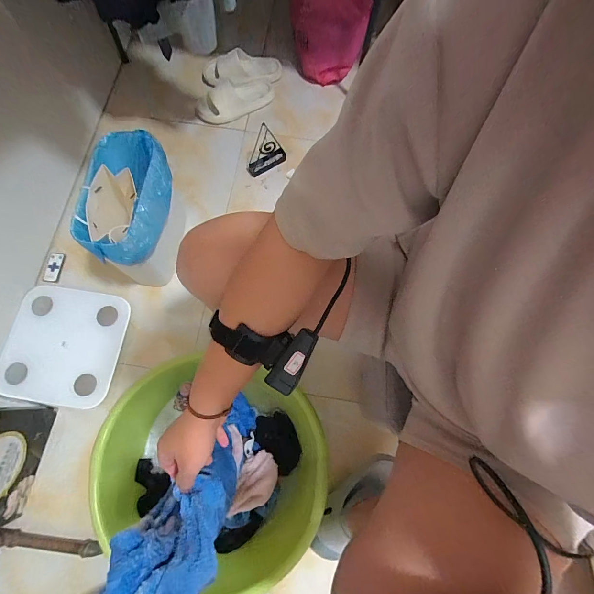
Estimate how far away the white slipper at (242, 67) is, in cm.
104.1
